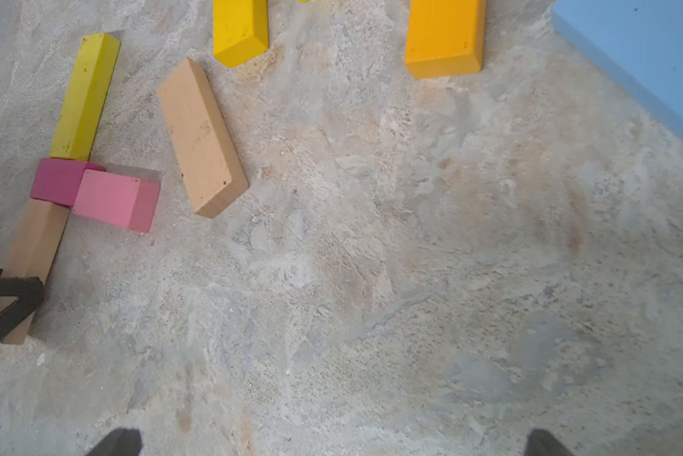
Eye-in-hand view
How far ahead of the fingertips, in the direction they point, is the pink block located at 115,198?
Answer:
approximately 18.0 cm
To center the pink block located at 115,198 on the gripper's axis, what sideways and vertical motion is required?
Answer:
13.0 cm left / 4.0 cm down
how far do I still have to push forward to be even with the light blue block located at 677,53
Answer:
approximately 8.3 cm
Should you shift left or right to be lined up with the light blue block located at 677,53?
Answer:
right
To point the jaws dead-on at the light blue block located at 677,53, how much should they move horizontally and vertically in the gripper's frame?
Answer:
11.0 cm right / 6.0 cm up
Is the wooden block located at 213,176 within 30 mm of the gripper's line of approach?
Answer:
no
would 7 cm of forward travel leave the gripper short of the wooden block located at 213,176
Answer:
yes
